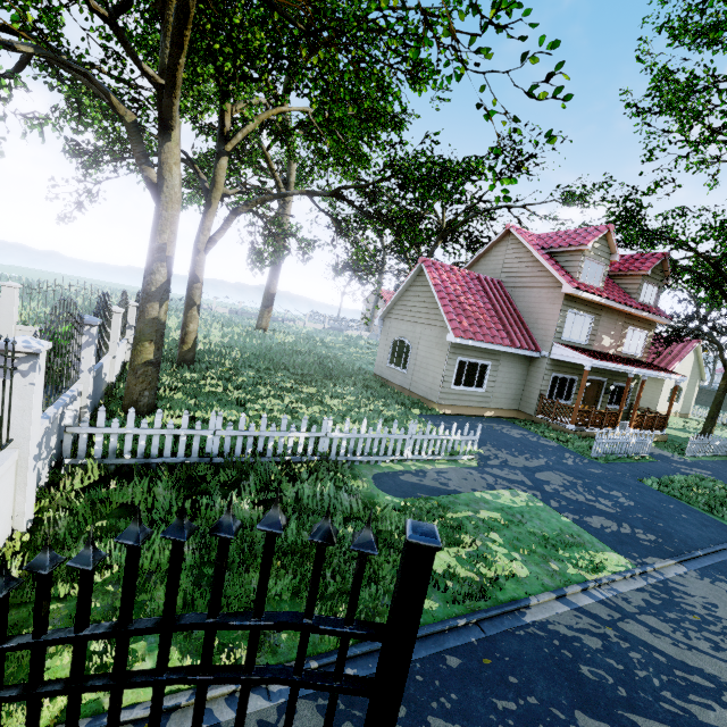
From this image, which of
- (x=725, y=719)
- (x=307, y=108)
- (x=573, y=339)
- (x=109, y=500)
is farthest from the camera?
(x=573, y=339)

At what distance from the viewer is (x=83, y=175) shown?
14883mm

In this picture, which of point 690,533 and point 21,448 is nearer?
point 21,448

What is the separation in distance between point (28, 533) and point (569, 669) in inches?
276

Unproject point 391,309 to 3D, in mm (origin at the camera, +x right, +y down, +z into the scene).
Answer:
(1518, -2943, 19828)

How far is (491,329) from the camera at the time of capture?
1602cm

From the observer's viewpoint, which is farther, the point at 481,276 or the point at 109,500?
the point at 481,276

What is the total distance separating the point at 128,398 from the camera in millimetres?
8414

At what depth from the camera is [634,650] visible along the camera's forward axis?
483 cm

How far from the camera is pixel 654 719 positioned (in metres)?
3.92

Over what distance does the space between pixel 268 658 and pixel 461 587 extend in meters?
2.80

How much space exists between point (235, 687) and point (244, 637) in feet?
1.96

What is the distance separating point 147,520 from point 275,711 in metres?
3.32

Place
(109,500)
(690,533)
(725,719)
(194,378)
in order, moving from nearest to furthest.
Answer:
(725,719)
(109,500)
(690,533)
(194,378)

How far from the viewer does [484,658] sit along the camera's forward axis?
169 inches

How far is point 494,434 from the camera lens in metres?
13.7

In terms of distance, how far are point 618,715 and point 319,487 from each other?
5.12 m

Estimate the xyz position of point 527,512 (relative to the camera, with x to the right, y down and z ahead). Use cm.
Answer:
(364, 331, 805)

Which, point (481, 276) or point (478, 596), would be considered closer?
point (478, 596)

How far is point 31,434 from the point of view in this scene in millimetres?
4598

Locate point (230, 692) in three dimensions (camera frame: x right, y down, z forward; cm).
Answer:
(-125, 308, 340)

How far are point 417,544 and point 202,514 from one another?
5.60 m

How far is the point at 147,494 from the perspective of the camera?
6.20 meters
